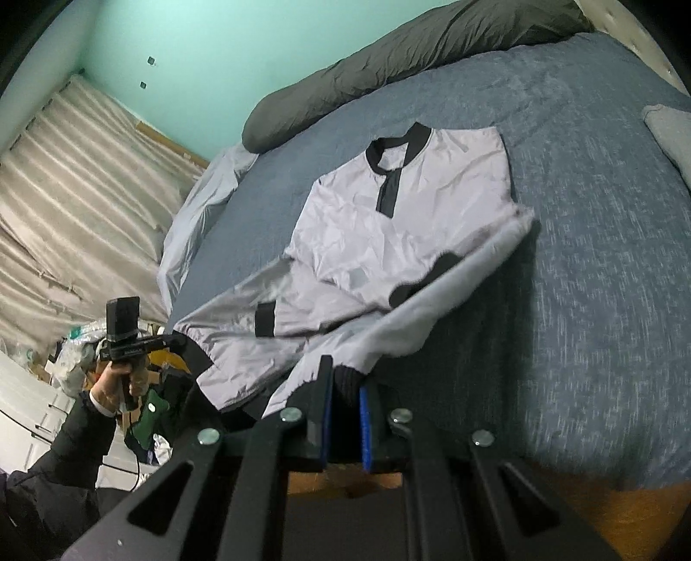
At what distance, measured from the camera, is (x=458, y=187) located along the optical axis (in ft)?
1.24

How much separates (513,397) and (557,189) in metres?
0.30

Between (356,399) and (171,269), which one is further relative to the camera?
(171,269)

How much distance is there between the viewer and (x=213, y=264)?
3.036 ft

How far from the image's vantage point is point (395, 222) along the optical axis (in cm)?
43.2

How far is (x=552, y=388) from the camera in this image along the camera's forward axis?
0.19 metres

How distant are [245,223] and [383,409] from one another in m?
0.94

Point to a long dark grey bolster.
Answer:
(411, 52)

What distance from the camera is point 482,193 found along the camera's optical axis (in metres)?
0.34

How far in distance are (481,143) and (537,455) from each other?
1.548 feet

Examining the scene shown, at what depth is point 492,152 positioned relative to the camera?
352 millimetres

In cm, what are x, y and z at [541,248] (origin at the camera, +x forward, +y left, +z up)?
(26.3, -24.6, 5.7)

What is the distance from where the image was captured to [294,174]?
86.0cm

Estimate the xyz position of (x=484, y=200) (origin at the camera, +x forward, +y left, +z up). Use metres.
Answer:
(0.336, -0.206, 0.138)

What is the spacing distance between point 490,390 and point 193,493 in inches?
10.94

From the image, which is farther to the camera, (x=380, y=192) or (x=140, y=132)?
(x=140, y=132)

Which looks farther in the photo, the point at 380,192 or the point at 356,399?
the point at 380,192

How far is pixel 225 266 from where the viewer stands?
0.83 meters
